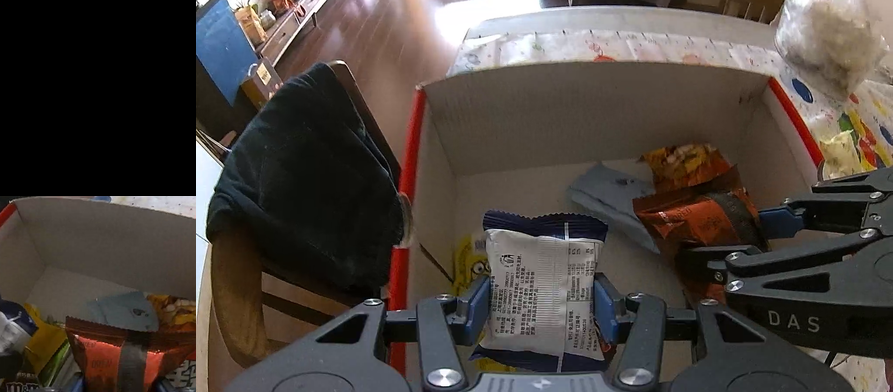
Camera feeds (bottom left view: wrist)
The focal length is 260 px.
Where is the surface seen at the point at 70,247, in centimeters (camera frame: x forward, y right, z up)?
(28.0, -3.0, 5.0)

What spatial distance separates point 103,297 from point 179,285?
0.078 metres

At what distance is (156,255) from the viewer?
226mm

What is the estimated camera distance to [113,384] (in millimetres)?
123

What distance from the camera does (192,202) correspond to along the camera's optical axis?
0.352 metres

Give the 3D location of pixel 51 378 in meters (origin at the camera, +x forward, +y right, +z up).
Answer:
(0.229, -0.043, -0.077)

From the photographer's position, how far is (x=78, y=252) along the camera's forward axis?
0.923 ft

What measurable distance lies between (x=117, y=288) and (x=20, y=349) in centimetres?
14.1

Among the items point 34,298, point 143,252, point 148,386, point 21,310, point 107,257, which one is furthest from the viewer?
point 34,298

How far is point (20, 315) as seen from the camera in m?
0.188

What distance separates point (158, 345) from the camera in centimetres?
13.2

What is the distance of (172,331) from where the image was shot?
19.7 centimetres

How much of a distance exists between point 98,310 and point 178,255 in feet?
0.308

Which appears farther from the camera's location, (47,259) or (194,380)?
(47,259)

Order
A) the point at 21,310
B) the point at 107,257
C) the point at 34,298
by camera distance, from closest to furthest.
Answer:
the point at 21,310 < the point at 107,257 < the point at 34,298

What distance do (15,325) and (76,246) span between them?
0.122 meters

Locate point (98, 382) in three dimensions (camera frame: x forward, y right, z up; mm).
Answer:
(126, 0, -44)

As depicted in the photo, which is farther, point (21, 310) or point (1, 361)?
point (21, 310)

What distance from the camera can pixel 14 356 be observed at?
0.173 meters

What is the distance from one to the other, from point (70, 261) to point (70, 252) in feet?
0.057

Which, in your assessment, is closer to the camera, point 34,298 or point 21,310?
point 21,310

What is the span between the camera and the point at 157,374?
0.402 ft

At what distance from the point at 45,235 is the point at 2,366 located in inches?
6.46
